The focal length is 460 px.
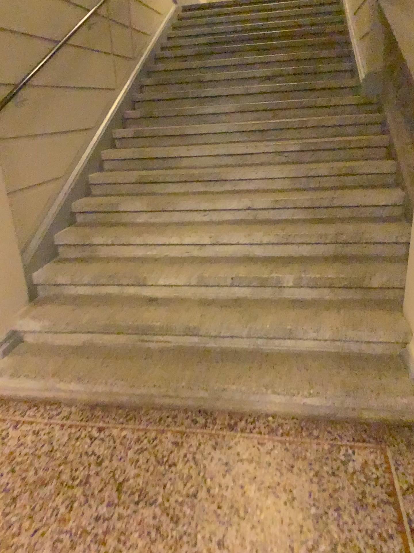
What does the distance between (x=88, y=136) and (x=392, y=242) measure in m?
2.50

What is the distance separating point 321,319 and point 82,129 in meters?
2.47

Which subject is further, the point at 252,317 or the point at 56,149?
the point at 56,149

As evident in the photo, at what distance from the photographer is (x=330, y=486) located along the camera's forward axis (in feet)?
5.73

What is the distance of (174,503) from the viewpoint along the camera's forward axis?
67.6 inches

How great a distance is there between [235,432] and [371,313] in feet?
3.09

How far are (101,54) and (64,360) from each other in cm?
288

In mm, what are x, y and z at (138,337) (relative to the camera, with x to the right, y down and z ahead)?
(-379, 370, 2543)

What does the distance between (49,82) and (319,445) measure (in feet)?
9.37

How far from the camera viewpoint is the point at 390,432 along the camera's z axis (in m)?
2.01

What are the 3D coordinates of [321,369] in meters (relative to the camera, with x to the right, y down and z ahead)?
(0.56, 0.48, 2.21)

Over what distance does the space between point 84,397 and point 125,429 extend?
0.92 feet

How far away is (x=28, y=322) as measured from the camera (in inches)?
105

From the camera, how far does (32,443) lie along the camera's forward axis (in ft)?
6.84

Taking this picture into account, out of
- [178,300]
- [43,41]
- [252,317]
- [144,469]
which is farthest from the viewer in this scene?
[43,41]

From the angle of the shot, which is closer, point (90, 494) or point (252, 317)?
point (90, 494)

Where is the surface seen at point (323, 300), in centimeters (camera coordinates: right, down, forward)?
(65, 17, 254)

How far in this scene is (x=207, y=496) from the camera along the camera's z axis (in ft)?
5.70

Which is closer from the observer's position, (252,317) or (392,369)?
(392,369)

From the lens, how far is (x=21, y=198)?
2865 mm

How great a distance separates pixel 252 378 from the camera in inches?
86.5

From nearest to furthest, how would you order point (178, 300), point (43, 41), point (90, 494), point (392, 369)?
1. point (90, 494)
2. point (392, 369)
3. point (178, 300)
4. point (43, 41)

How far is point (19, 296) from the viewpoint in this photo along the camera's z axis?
2.80 m
